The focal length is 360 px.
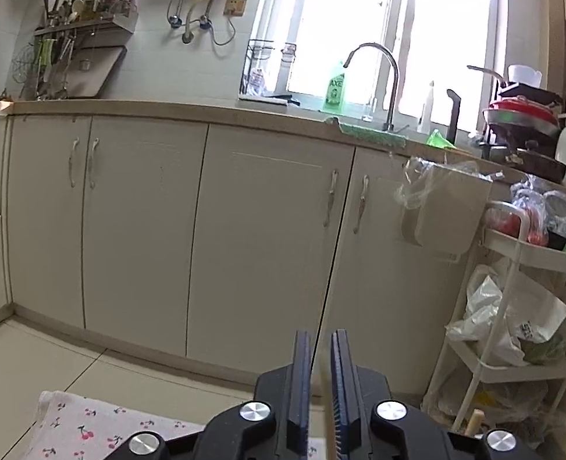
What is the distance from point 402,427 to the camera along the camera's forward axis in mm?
66

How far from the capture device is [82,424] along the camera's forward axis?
267 millimetres

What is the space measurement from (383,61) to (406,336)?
1.116 metres

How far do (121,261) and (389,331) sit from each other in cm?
78.5

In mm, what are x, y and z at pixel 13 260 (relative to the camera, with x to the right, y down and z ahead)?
(-974, 92, 1017)

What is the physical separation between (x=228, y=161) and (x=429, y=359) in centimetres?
76.3

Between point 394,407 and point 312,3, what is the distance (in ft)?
5.561

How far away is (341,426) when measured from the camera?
0.237 ft

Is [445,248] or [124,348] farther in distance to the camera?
[124,348]

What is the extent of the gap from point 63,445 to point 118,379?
0.805 metres

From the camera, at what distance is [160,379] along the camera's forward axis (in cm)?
98.0

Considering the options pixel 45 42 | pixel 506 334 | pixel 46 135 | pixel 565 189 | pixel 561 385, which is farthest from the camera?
pixel 45 42

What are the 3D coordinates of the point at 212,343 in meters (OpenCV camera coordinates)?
(-0.211, 0.328, 0.994)

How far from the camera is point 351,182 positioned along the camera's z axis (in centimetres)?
86.6

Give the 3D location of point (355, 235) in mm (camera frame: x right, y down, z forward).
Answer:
(180, 14, 885)

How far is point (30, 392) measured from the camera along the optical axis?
756 mm

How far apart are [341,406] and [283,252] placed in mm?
839

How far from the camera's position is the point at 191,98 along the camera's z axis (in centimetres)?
138.8

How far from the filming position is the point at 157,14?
132.4 centimetres

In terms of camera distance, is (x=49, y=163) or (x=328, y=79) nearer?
(x=49, y=163)

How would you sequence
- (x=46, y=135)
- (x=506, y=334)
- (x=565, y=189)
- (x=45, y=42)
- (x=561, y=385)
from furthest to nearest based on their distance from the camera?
1. (x=45, y=42)
2. (x=46, y=135)
3. (x=565, y=189)
4. (x=561, y=385)
5. (x=506, y=334)

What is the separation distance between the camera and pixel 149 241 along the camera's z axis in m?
0.950

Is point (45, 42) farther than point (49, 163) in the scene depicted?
Yes
